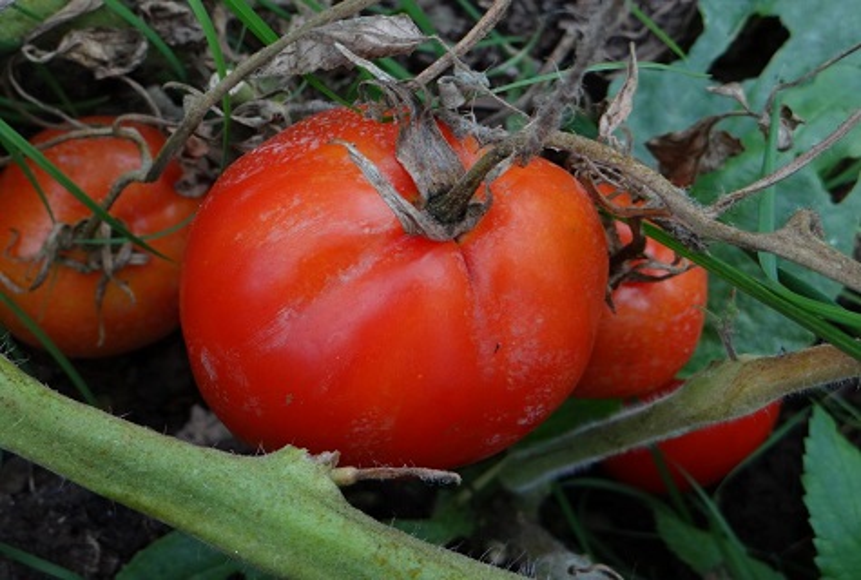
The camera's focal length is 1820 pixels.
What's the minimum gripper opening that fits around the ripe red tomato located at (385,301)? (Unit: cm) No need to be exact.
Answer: 9cm
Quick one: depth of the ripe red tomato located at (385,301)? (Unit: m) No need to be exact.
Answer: 0.38m
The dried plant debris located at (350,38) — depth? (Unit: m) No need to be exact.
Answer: 0.41m
